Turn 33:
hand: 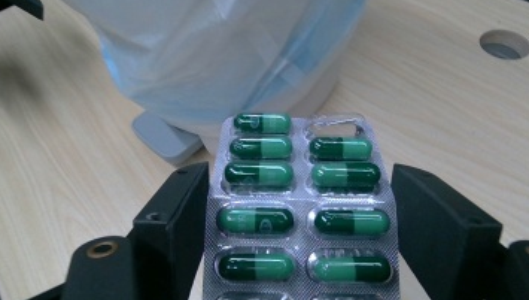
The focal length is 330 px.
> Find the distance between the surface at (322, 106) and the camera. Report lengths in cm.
approximately 32.4 centimetres
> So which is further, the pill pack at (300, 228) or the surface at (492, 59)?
the surface at (492, 59)
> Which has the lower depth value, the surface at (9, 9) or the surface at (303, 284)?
the surface at (303, 284)
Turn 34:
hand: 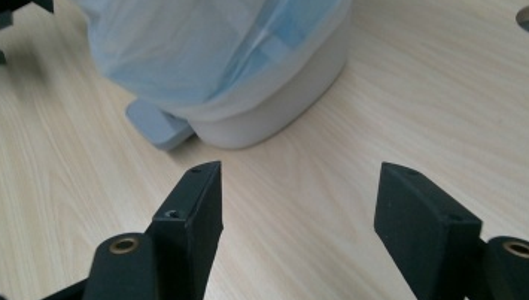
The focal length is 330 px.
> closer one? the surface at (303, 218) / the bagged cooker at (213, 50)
the bagged cooker at (213, 50)
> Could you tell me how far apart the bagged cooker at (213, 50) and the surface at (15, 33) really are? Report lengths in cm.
approximately 46.4 centimetres
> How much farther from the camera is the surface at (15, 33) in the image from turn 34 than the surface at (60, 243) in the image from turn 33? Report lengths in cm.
20.4 centimetres
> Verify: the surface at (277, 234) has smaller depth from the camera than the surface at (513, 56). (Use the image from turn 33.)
yes
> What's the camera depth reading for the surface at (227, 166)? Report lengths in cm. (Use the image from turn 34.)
approximately 27.4 centimetres
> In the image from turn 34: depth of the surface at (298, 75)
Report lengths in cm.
approximately 24.5 centimetres
